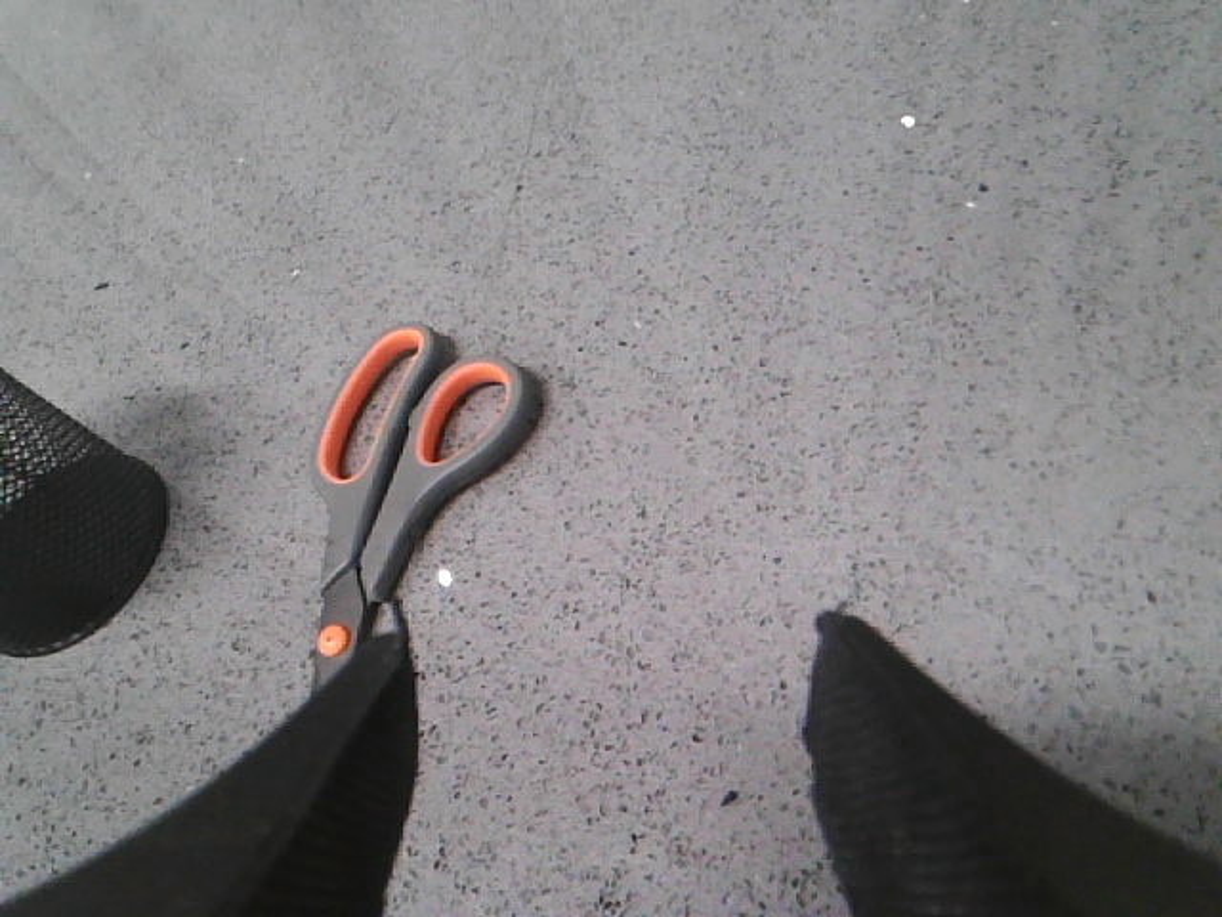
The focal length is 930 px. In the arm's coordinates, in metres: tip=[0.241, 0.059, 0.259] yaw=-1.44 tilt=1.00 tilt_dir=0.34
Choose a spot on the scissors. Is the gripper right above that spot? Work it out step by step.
Scissors: pixel (384, 505)
Going straight down, the gripper lands at: (810, 883)
Offset right in the image ≈ -0.120 m
Offset up in the image ≈ 0.121 m
Image right, in the arm's axes = (cos(yaw), sin(yaw)) = (cos(-1.44), sin(-1.44)) = (0.130, -0.991)
Image up, in the arm's axes = (-sin(yaw), cos(yaw)) = (0.991, 0.130)
Move = offset right * image right + offset up * image up = -0.120 * (0.130, -0.991) + 0.121 * (0.991, 0.130) = (0.104, 0.135) m
Goal = tip + move = (0.241, 0.059) + (0.104, 0.135) = (0.345, 0.194) m
Length of the move = sqrt(0.104^2 + 0.135^2) = 0.170 m
Lined up (within 0.02 m)? 0.170 >= 0.02, so no
